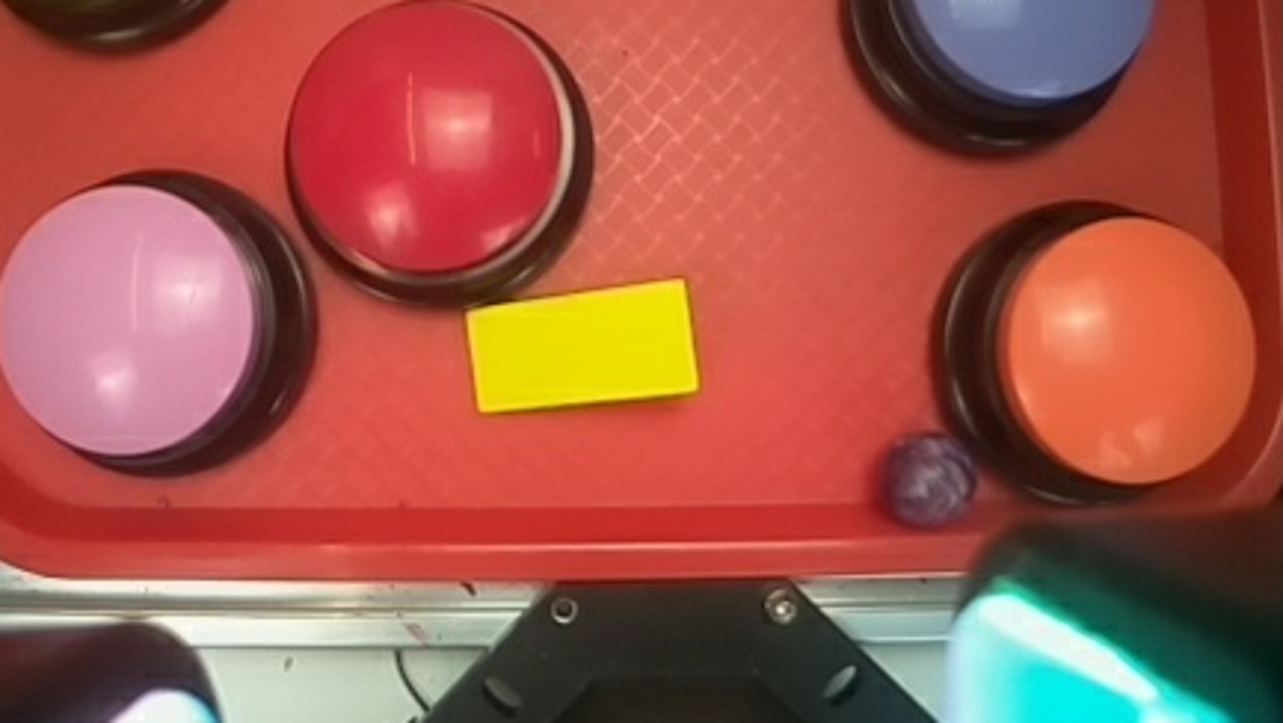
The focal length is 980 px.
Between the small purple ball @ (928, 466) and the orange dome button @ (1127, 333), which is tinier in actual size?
small purple ball
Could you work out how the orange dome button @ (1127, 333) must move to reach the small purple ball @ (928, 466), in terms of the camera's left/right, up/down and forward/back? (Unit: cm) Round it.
left by 5, down by 4, forward by 1
